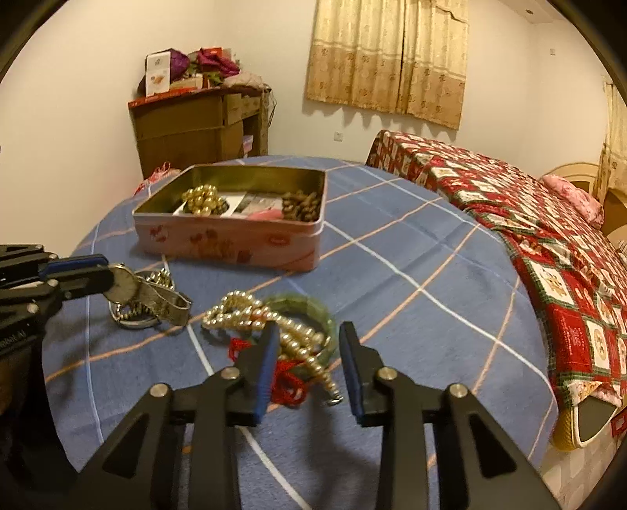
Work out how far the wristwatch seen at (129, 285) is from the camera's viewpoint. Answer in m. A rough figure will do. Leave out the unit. 0.13
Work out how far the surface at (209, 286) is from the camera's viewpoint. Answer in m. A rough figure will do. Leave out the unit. 0.19
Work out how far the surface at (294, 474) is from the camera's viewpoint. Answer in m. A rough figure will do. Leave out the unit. 0.09
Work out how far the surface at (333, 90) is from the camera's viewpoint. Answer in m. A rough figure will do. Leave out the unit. 1.70
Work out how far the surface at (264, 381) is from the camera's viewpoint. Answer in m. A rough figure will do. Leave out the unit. 0.08
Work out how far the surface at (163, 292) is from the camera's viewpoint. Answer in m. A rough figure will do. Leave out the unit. 0.15
